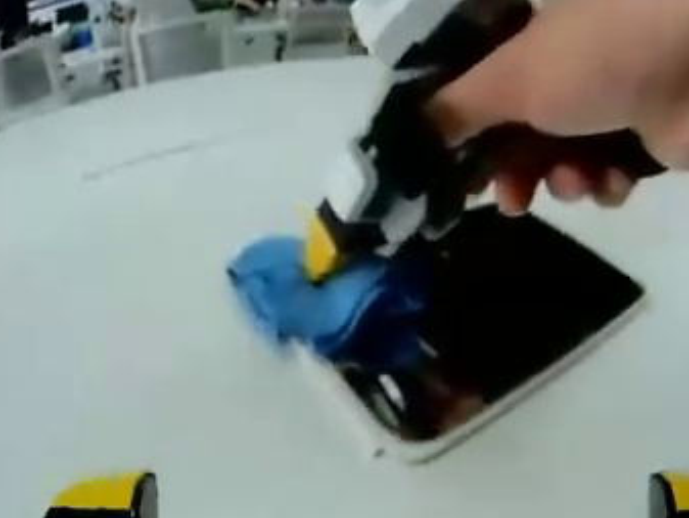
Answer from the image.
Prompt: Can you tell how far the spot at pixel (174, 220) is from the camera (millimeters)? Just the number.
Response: 361

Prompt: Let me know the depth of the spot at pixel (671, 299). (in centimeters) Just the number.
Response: 26.8

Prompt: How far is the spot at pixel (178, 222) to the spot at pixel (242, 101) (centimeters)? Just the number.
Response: 44.7

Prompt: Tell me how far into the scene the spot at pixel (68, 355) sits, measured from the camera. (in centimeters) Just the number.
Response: 22.6

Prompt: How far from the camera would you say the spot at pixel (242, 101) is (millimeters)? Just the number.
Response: 728

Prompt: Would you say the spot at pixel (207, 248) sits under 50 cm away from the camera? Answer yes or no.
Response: yes

